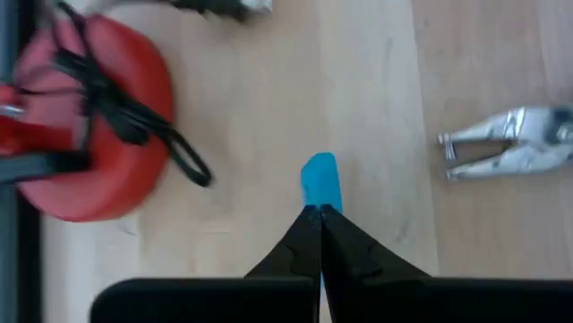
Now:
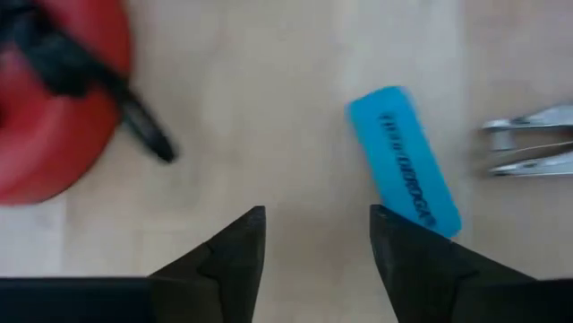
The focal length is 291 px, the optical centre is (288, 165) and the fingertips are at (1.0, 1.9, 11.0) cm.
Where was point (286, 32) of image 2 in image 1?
[286, 77]
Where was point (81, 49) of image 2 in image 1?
[147, 116]
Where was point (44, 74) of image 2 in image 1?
[122, 135]
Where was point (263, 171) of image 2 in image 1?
[280, 186]
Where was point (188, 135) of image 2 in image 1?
[220, 163]
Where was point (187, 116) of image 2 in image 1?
[218, 148]
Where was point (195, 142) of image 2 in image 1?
[226, 168]
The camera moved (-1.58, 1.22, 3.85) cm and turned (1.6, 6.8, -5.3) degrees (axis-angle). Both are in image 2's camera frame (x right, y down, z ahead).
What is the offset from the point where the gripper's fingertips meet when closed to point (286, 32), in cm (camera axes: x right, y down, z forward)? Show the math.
In image 1: (286, 77)
Lens distortion: small
With the camera's turn undone = (286, 77) rotated by (-1.6, -6.8, 5.3) degrees = (259, 84)
Parallax in y = 84 - 32 = 52 px
Pixels from centre = 84 - 165 = -81 px
Depth = (focal length × move down - pixels from centre × move ahead) / parallax = (291 × 1.22 - (-81) × 3.85) / 52 = (355.02 - (-311.85)) / 52 = 666.87 / 52 = 12.8 cm
Right of the camera = (x - centre x) × depth / focal length = (286 - 288) × 12.8 / 291 = -0.1 cm
Down from the camera = (y - centre y) × depth / focal length = (32 - 165) × 12.8 / 291 = -5.9 cm
From the fingertips = (right, down, depth) - fingertips = (-0.1, -5.9, 12.8) - (1.0, 1.9, 11.0) = (-1.1, -7.8, 1.8) cm
Is that point where the fingertips would close? no
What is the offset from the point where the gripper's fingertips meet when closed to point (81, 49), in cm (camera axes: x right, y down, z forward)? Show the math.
In image 1: (147, 116)
Lens distortion: small
With the camera's turn undone = (147, 116) rotated by (-1.6, -6.8, 5.3) degrees = (108, 106)
Parallax in y = 106 - 49 = 57 px
Pixels from centre = 106 - 165 = -59 px
Depth = (focal length × move down - pixels from centre × move ahead) / parallax = (291 × 1.22 - (-59) × 3.85) / 57 = (355.02 - (-227.15)) / 57 = 582.17 / 57 = 10.2 cm
Right of the camera = (x - centre x) × depth / focal length = (81 - 288) × 10.2 / 291 = -7.3 cm
Down from the camera = (y - centre y) × depth / focal length = (49 - 165) × 10.2 / 291 = -4.1 cm
From the fingertips = (right, down, depth) - fingertips = (-7.3, -4.1, 10.2) - (1.0, 1.9, 11.0) = (-8.3, -6.0, -0.8) cm
Is that point where the fingertips would close? no
